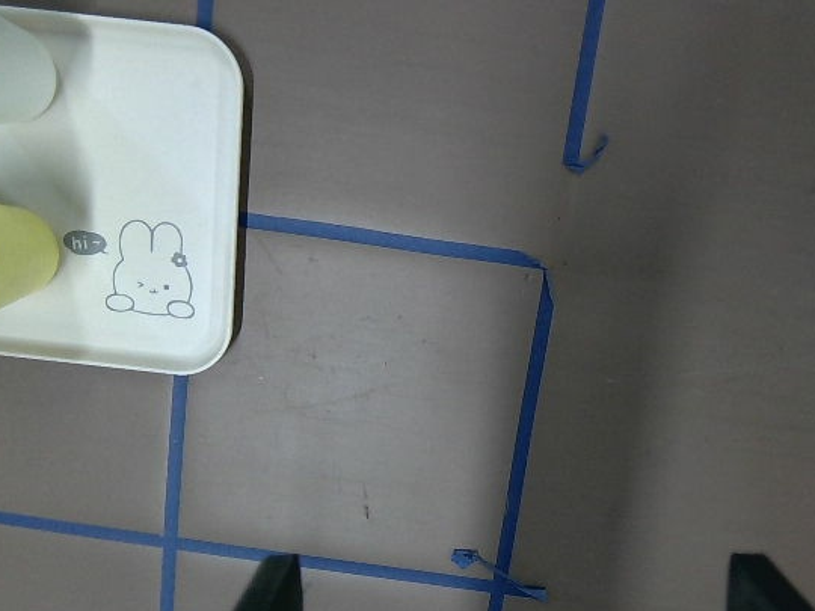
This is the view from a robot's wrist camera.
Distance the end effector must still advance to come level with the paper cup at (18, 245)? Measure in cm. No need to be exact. 26 cm from the fingertips.
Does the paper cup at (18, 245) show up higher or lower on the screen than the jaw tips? In the picture, the paper cup at (18, 245) appears higher than the jaw tips.
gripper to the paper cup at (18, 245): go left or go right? The answer is left.
